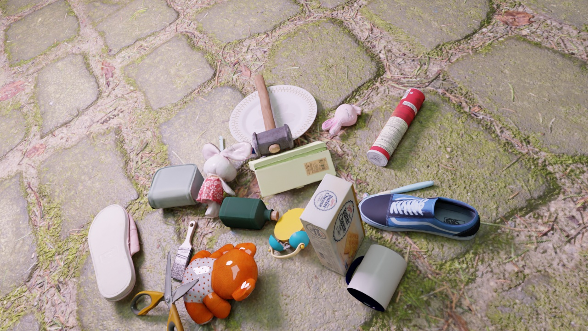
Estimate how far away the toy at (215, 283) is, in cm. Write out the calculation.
Edge pixels: (223, 245), (223, 318)
True size parallel to the image plane: about 15.3 cm
Apparent size = 318 - 245 = 73 px
Focal length: about 420 px
Depth = focal length * true size / apparent size = 420 * 15.3 / 73 = 88.0 cm
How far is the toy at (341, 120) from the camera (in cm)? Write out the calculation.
Edge pixels: (359, 107), (330, 137)
True size parallel to the image plane: about 10.8 cm
Apparent size = sqrt((359 - 330)^2 + (137 - 107)^2) = 42 px
Depth = focal length * true size / apparent size = 420 * 10.8 / 42 = 108.0 cm
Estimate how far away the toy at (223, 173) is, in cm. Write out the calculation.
Edge pixels: (225, 148), (217, 216)
True size parallel to the image plane: about 16.9 cm
Apparent size = sqrt((225 - 217)^2 + (216 - 148)^2) = 68 px
Depth = focal length * true size / apparent size = 420 * 16.9 / 68 = 104.4 cm
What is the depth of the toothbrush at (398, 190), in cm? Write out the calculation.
Edge pixels: (362, 197), (434, 183)
True size parallel to the image plane: about 16.0 cm
Apparent size = sqrt((434 - 362)^2 + (197 - 183)^2) = 73 px
Depth = focal length * true size / apparent size = 420 * 16.0 / 73 = 92.1 cm
